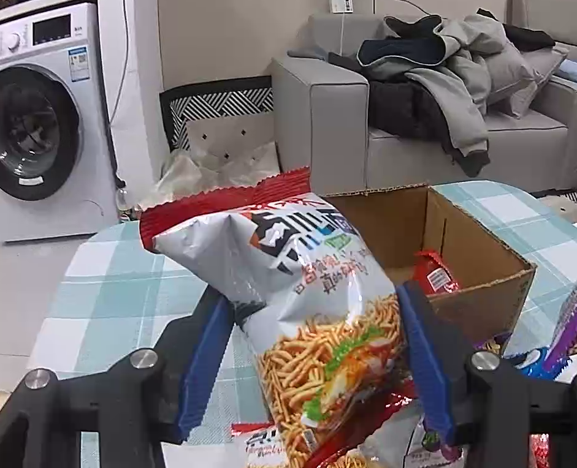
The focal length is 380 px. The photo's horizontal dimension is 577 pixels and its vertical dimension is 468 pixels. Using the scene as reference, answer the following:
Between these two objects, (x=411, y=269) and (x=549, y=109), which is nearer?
(x=411, y=269)

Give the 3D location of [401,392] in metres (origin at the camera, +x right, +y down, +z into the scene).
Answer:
(0.036, 0.053, 0.112)

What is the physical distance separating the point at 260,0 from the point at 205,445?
1.905 m

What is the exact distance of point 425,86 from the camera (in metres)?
1.159

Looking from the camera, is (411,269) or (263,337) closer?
(263,337)

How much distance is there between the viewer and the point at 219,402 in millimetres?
292

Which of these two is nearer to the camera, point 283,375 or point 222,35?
point 283,375

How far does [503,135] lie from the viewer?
51.05 inches

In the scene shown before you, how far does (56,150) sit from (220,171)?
0.837 metres

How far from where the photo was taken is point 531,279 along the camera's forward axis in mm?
248

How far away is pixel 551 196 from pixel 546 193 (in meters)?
0.044

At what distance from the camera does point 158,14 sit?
1578mm

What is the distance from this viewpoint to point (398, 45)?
1.362 m

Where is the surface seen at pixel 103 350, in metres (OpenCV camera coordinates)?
(-0.184, 0.120, 0.334)

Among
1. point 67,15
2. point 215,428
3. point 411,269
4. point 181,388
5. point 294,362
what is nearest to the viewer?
point 181,388

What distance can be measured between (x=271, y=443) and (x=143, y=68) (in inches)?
56.89

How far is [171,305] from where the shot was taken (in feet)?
1.296

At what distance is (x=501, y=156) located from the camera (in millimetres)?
1345

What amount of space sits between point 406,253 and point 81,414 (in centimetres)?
38.3

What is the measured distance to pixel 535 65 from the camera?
135.8 centimetres

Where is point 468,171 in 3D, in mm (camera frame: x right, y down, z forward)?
(650, -214, 1247)

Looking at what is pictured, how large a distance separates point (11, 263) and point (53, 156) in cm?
51.3

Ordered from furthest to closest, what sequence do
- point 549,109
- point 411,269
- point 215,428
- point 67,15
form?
point 549,109
point 67,15
point 411,269
point 215,428
